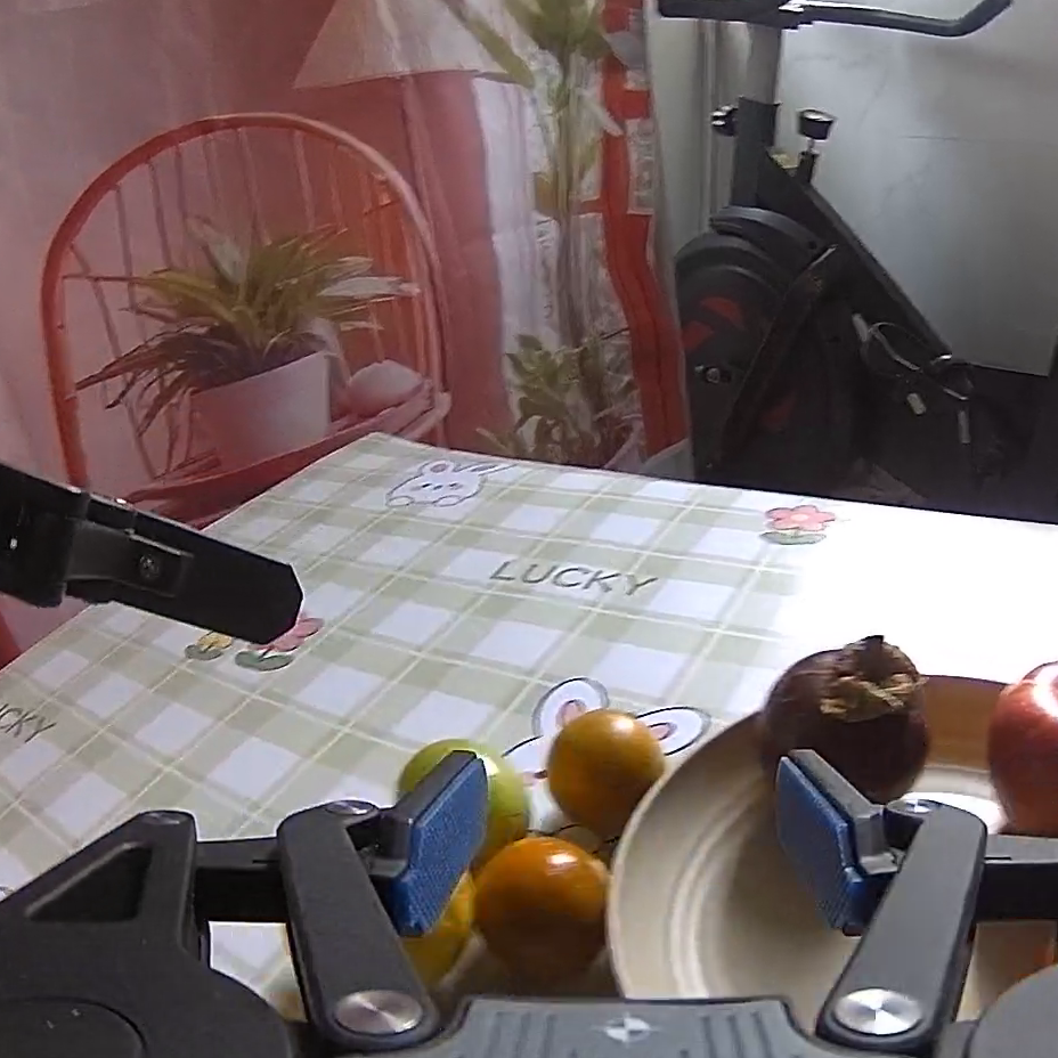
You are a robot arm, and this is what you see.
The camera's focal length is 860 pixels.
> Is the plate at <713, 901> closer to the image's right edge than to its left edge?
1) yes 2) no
1
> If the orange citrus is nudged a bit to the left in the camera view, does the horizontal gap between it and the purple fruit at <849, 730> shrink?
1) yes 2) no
2
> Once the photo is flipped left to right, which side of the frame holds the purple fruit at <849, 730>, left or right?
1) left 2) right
1
